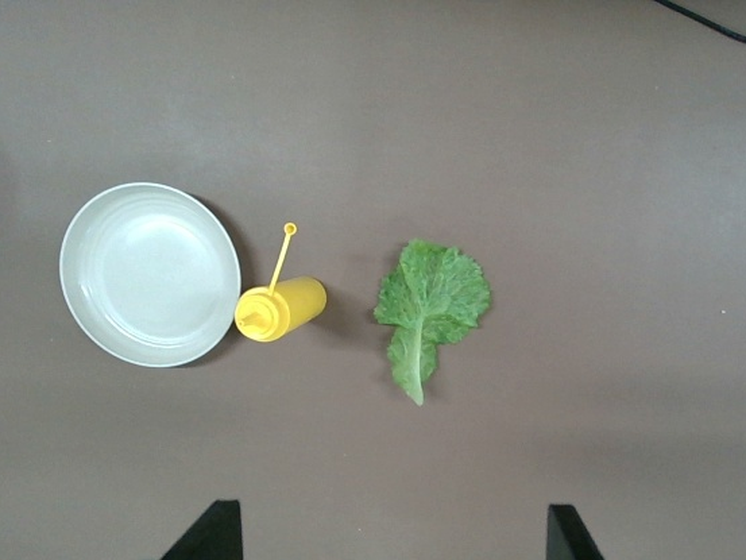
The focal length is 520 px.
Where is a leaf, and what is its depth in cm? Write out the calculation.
Pixel: (435, 296)
Edge pixels: (390, 357), (463, 255)
Size in pixels = sqrt((463 - 390)^2 + (357 - 255)^2) = 125 px
Actual size ≈ 13.6 cm
Depth = focal length * actual size / size in pixels = 520 * 13.6 / 125 = 56.6 cm
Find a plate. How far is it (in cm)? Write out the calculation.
Pixel: (150, 273)
Edge pixels: (149, 184), (149, 366)
Size in pixels = 366 - 184 = 182 px
Actual size ≈ 19.9 cm
Depth = focal length * actual size / size in pixels = 520 * 19.9 / 182 = 56.9 cm
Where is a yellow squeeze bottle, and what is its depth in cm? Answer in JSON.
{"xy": [273, 311], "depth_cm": 43.4}
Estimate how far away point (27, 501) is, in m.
0.636
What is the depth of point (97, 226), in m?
0.562
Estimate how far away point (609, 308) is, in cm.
57.7
